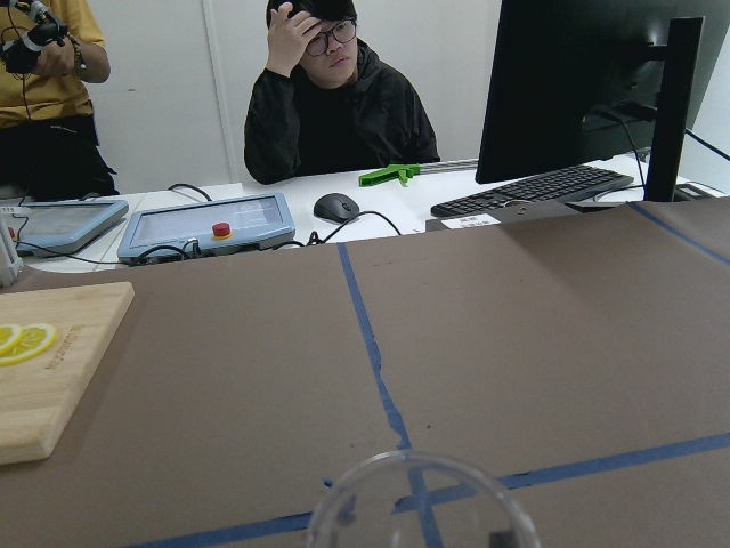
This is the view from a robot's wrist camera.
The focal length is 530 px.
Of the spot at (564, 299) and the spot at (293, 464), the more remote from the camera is the spot at (564, 299).
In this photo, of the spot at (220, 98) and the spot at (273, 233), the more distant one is the spot at (220, 98).
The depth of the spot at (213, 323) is 51 centimetres.
